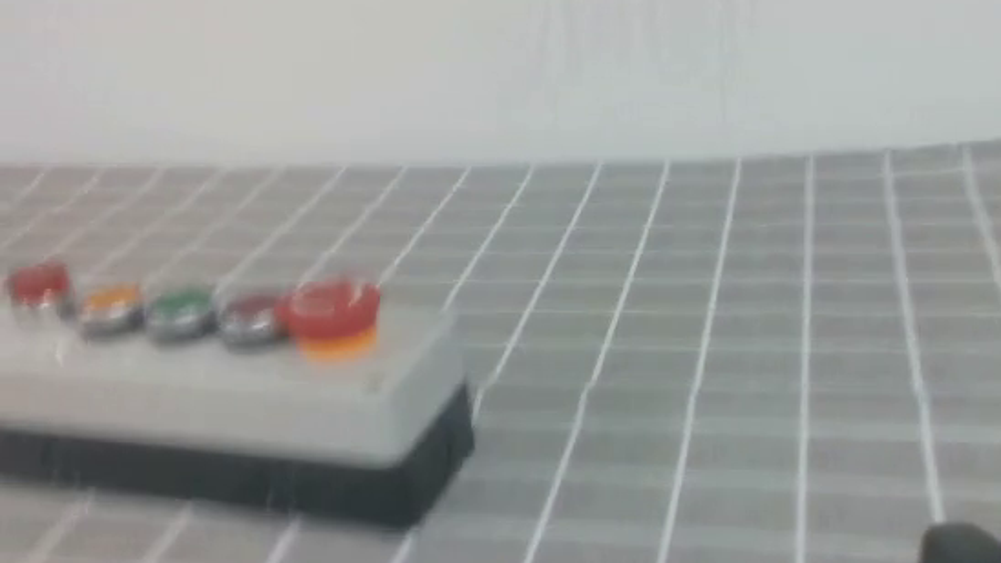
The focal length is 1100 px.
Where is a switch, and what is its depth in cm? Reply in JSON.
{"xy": [238, 393], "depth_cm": 40.2}
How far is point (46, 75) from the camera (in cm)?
82.3
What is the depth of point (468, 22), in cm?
73.2
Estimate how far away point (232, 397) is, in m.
0.405
